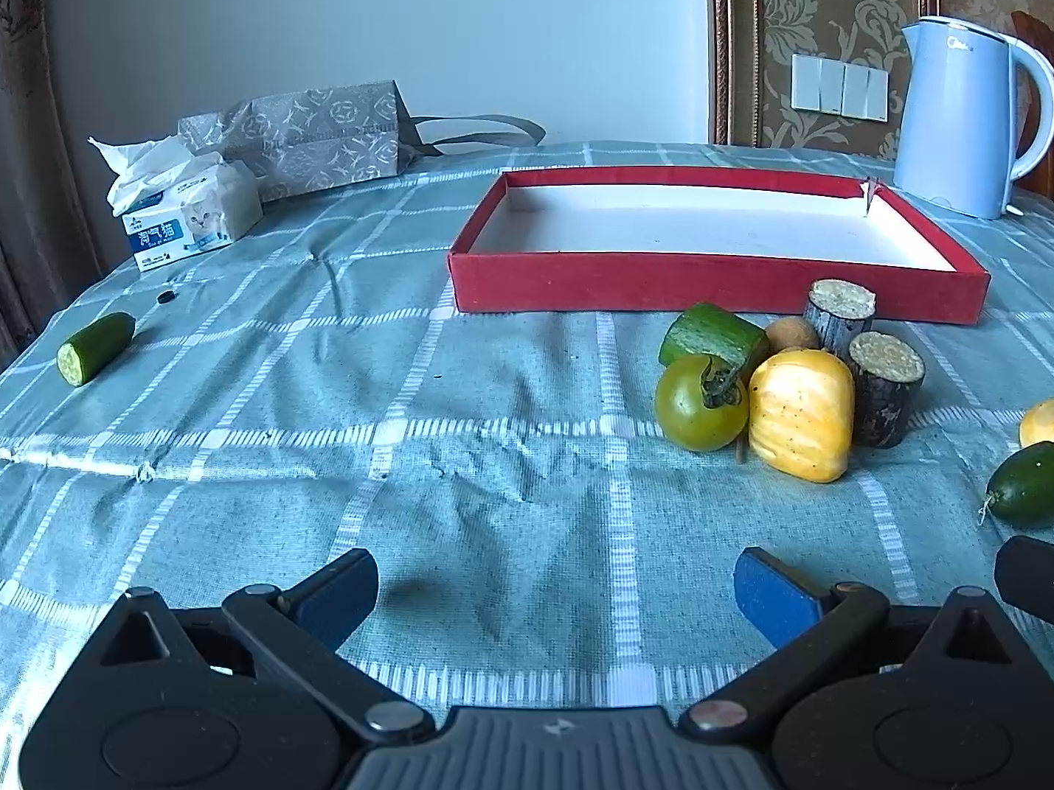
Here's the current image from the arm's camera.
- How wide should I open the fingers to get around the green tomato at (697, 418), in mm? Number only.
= 32
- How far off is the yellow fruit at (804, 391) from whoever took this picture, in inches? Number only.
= 6.7
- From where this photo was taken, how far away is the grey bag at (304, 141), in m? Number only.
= 0.522
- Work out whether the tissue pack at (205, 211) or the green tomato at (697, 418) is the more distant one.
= tissue pack
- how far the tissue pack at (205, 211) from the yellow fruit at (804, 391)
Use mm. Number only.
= 534
